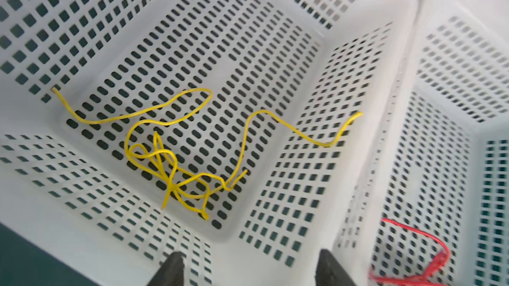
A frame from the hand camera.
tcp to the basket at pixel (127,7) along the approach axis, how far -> ~20cm
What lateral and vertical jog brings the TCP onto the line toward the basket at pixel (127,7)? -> 11cm left, then 7cm up
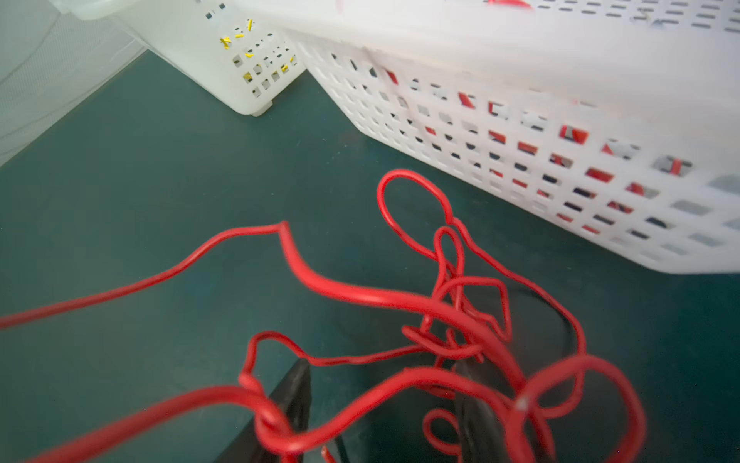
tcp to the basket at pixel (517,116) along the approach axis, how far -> ~3cm
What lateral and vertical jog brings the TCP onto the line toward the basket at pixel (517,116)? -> 5cm right, then 8cm up
